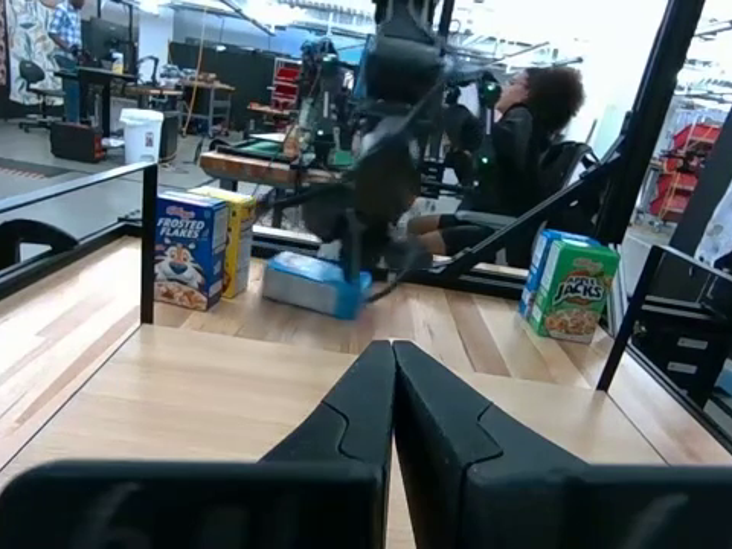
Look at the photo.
* **sensor-to-pixel (14, 240) distance:** 588 mm
* **measured depth of pixel (357, 302):** 600 mm
* **distance camera to pixel (548, 273):** 647 mm
* **front-most of pixel (583, 246), pixel (415, 444):** pixel (415, 444)
* **pixel (523, 331) depth:** 661 mm
* **pixel (60, 278) distance from lens:** 572 mm
